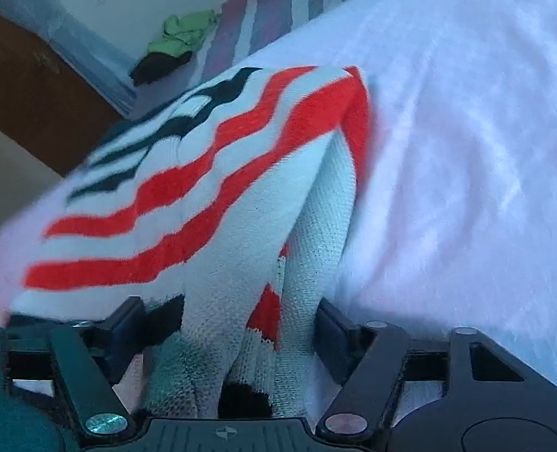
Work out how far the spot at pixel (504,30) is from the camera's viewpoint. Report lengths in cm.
16.7 cm
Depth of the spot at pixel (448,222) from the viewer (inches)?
5.7 in
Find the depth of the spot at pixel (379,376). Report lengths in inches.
2.9 in
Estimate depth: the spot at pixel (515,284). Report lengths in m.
0.117 m
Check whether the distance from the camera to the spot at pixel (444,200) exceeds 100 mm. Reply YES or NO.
YES
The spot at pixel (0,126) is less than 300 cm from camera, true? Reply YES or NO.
YES
